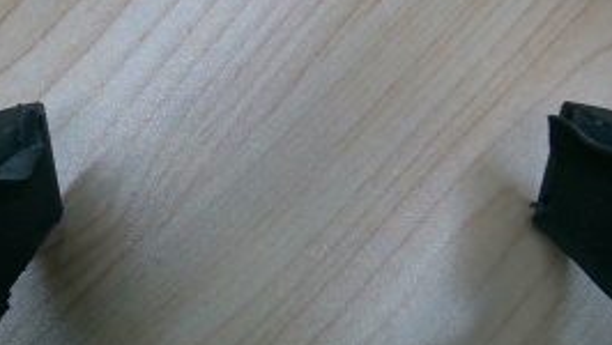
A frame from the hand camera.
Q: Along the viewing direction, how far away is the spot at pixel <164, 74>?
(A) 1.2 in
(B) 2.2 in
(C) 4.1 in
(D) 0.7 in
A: C
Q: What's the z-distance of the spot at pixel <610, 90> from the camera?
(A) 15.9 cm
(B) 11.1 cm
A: B
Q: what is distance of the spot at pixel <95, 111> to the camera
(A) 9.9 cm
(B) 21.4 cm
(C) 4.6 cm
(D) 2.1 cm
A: A
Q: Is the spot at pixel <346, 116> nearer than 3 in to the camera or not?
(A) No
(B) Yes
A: A
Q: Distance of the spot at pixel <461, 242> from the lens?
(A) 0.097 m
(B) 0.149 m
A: A
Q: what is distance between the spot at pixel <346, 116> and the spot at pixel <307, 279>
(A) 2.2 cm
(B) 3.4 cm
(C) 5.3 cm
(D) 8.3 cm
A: B
